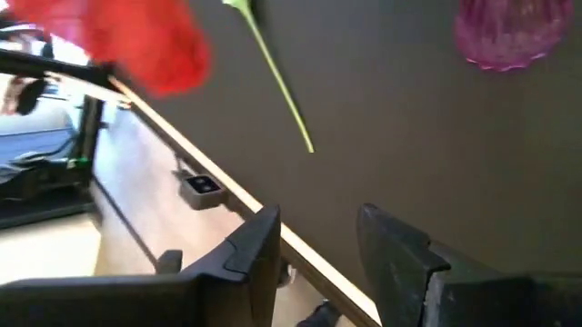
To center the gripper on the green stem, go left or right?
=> left
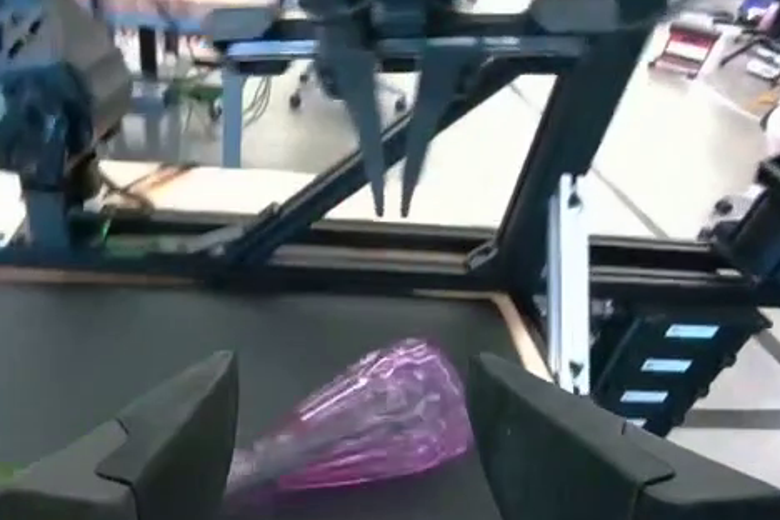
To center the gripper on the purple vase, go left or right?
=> right
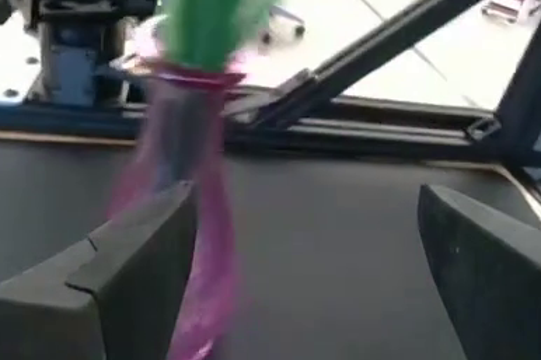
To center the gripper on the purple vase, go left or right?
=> left
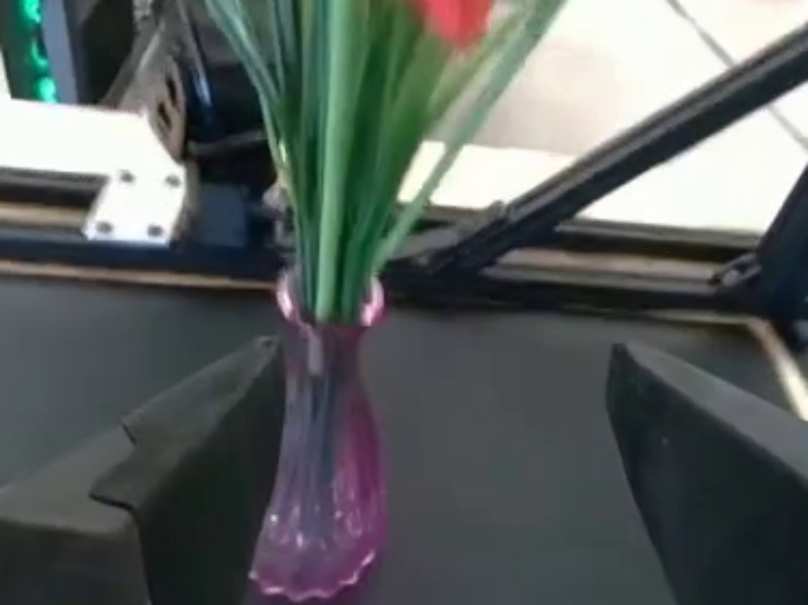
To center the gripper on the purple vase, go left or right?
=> left
